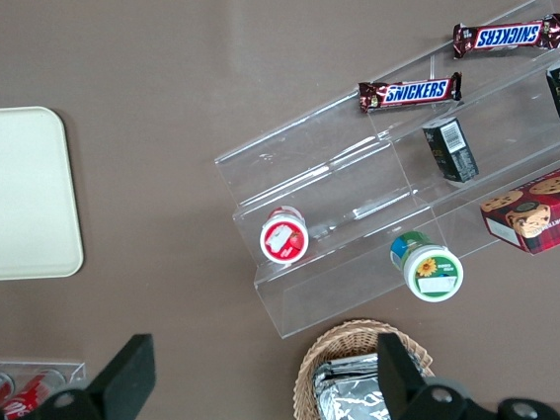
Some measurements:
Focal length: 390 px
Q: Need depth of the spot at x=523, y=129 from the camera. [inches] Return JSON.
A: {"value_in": 21}
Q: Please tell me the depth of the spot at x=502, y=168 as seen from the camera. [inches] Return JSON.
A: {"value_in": 21}
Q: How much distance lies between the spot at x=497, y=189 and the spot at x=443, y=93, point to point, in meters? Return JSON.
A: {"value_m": 0.16}
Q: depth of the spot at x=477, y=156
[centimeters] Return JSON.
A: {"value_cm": 54}
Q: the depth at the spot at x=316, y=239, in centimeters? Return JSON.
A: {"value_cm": 57}
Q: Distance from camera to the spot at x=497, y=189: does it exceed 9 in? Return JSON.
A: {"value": true}
